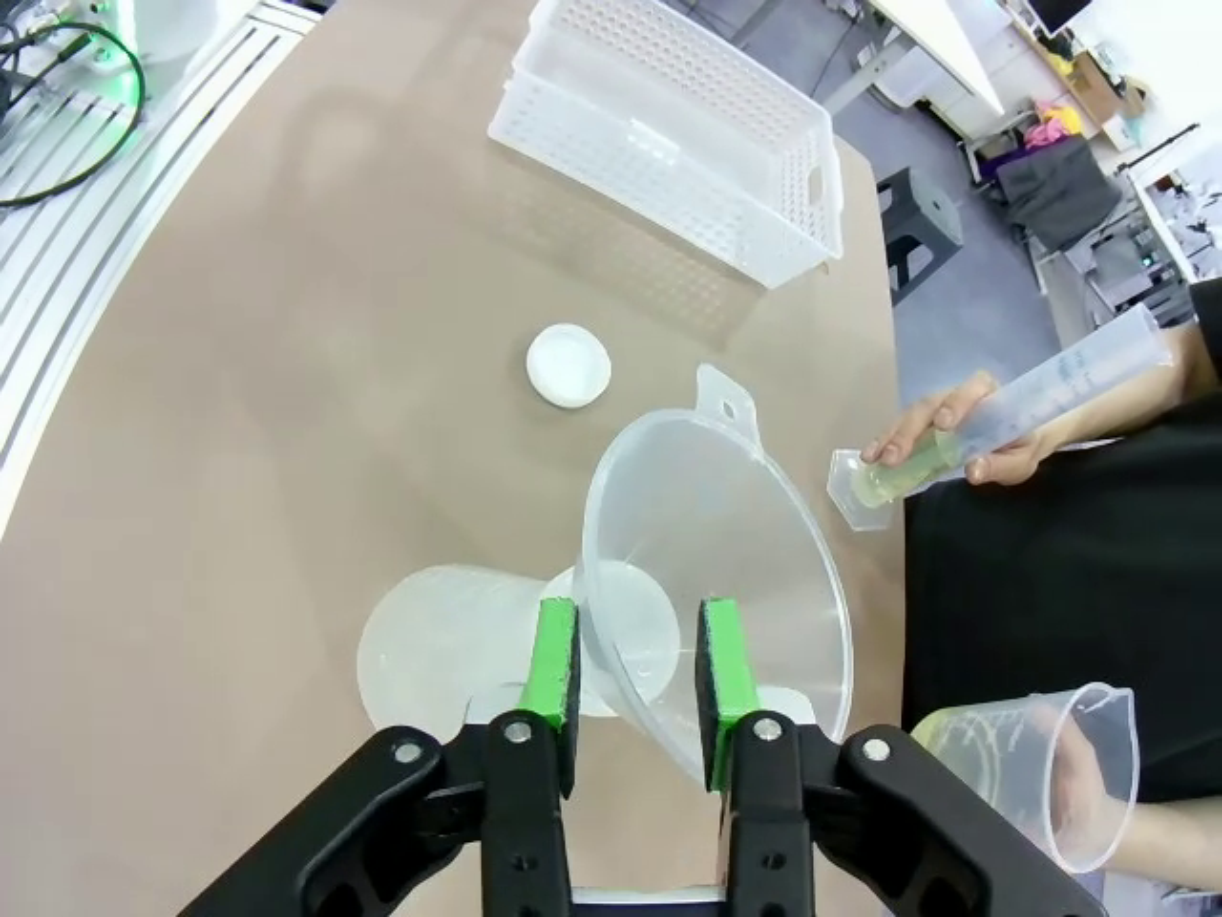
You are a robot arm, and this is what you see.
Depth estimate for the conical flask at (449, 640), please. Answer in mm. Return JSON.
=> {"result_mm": 339}
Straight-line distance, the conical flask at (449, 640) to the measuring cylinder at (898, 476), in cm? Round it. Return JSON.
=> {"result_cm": 33}
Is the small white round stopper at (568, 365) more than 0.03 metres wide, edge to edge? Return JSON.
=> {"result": true}
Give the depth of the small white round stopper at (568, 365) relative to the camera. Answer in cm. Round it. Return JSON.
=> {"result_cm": 42}
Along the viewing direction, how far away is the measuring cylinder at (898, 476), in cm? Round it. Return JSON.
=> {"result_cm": 48}
